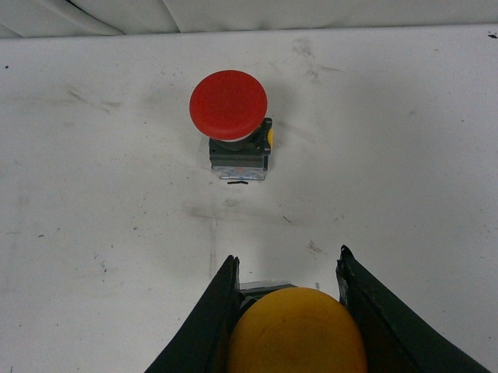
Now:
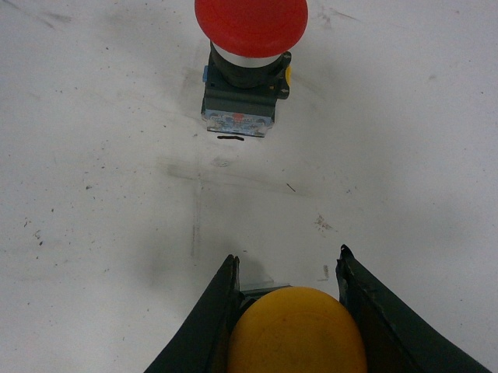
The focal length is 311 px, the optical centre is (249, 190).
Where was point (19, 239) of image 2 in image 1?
[91, 268]
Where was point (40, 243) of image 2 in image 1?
[105, 270]
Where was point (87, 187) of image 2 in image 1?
[134, 228]
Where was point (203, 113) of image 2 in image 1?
[212, 168]
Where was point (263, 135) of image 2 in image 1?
[263, 178]
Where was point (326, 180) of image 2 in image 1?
[316, 211]
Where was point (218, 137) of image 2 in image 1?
[227, 182]
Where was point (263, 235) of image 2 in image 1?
[265, 259]
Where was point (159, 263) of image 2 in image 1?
[186, 283]
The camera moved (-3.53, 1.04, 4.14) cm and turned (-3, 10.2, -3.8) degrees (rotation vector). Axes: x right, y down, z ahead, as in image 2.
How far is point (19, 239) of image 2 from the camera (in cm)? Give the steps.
In image 1: (91, 268)
Lens distortion: small
With the camera's turn undone = (91, 268) rotated by (3, -10.2, 3.8) degrees = (11, 245)
Disparity in x = 11 − 19 = -8 px, too small to triangulate
Depth by eye ≈ 14.5 cm
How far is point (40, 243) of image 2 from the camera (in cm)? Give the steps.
In image 1: (105, 270)
Lens distortion: small
With the camera's turn undone = (105, 270) rotated by (3, -10.2, 3.8) degrees = (28, 248)
Disparity in x = 28 − 40 = -12 px
Pixels from centre = 28 − 249 = -221 px
Depth = (focal length × move right − pixels from centre × move ahead) ÷ disparity = (311 × (-3.53) − (-221) × 4.14) ÷ (-12) = (-1097.83 − (-914.94)) ÷ (-12) = -182.89 ÷ (-12) = 15.2 cm
